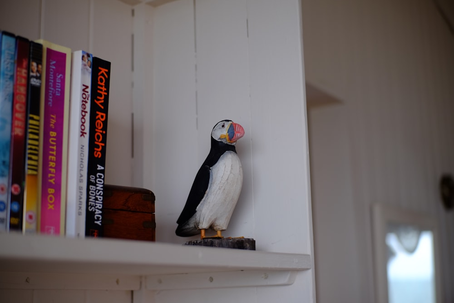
Can I get the width of the wooden box seen at (128, 213)? Give it in cm.
Answer:
8.2 cm
Tell me how long the puffin figurine seen at (214, 185) is, end to end. Give it in cm.
Answer:
13.4 cm
real length of the book seen at (54, 136)? Give it in cm.
Answer:
18.2 cm
So how far is the book seen at (54, 136) from the wooden box seen at (128, 213)? Give it in cm.
Answer:
15.0 cm
